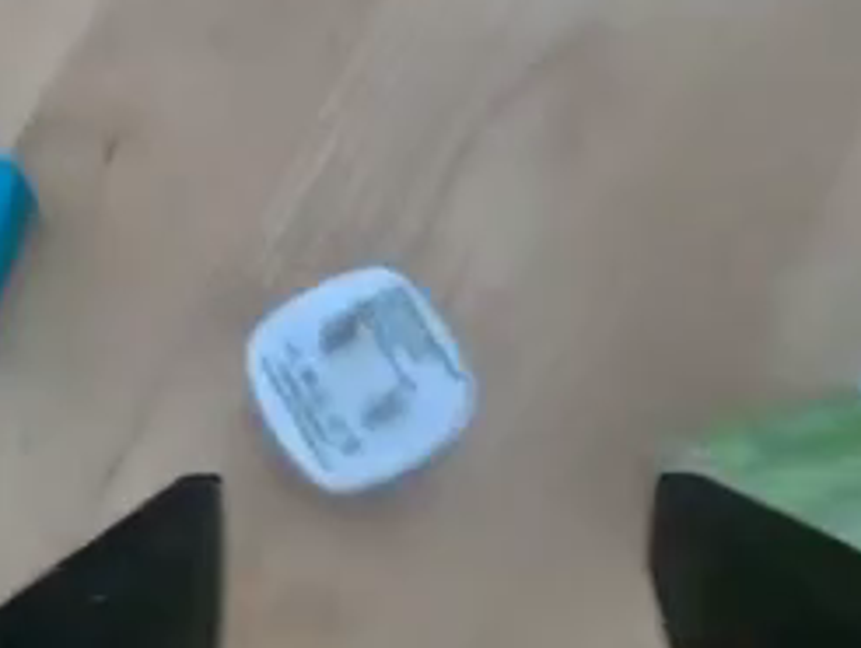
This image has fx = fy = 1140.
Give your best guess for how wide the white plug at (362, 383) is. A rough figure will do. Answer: I'd put it at 0.03 m.
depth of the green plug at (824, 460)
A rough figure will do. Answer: The depth is 0.17 m.
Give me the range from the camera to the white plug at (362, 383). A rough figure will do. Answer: Around 0.17 m.
